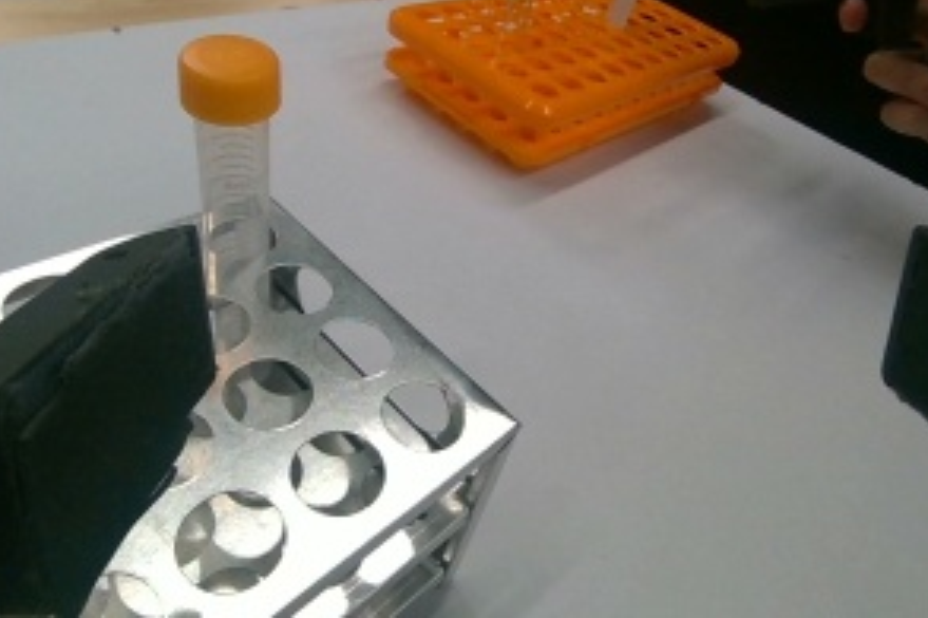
> If the orange cap at (226,64) were pushed directly toward the centre of the photo, which way would it move in the image, right or left?
Right
> Counting pixel columns from the left edge, does the orange cap at (226,64) come after the middle column?
No
